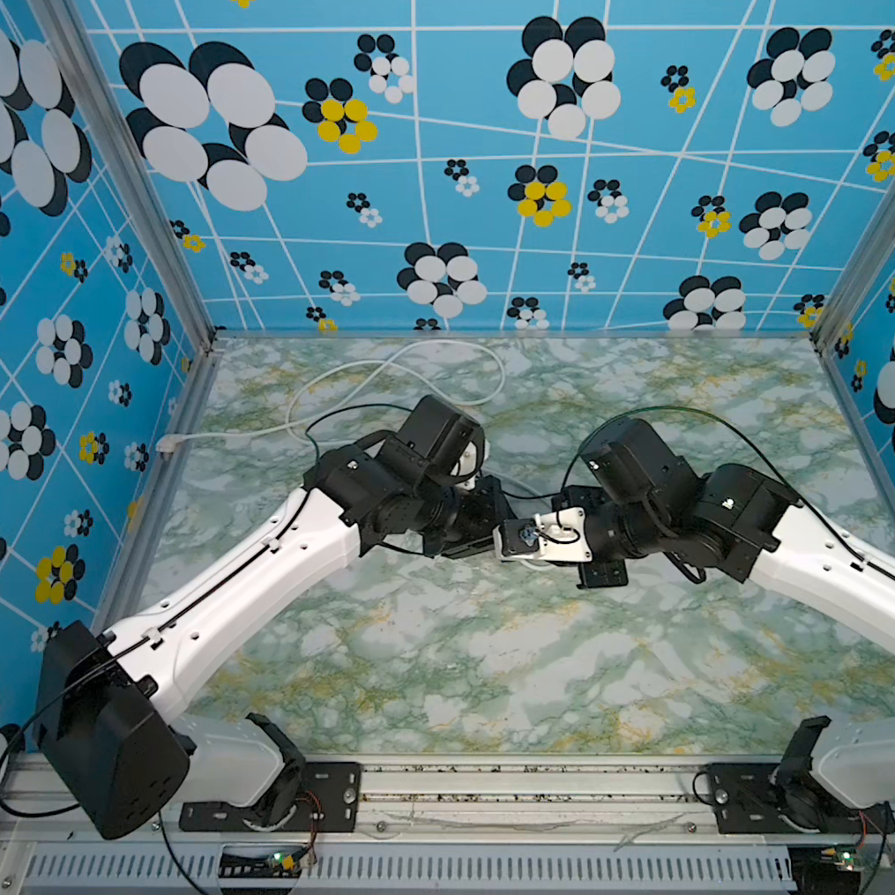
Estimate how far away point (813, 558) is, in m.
0.472
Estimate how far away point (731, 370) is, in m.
1.171
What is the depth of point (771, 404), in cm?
112.5
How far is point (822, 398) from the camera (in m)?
1.131
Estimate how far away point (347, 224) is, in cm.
108.5
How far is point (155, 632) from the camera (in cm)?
42.5
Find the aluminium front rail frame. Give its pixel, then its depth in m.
(662, 831), 0.733 m
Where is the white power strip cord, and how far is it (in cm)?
(166, 444), 107.9 cm
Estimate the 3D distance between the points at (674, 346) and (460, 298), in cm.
41.1
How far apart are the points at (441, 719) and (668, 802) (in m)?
0.283
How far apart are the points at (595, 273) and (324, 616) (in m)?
0.733
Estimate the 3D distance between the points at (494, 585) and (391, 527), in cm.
41.8
